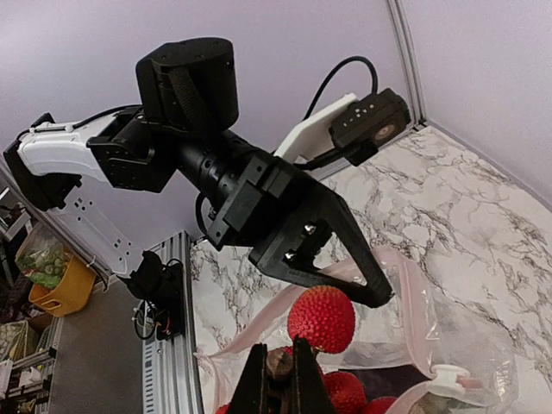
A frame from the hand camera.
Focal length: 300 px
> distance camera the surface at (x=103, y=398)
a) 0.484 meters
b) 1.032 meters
a)
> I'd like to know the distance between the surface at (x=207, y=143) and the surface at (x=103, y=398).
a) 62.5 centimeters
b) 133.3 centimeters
a)
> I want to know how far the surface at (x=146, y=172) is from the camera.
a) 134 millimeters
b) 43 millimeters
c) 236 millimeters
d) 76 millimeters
c)
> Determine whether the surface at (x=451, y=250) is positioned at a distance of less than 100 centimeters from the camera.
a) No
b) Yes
b)
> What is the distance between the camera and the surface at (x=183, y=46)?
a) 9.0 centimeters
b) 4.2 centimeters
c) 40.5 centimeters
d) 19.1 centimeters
d)
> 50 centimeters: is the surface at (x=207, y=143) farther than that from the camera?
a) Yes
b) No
b)
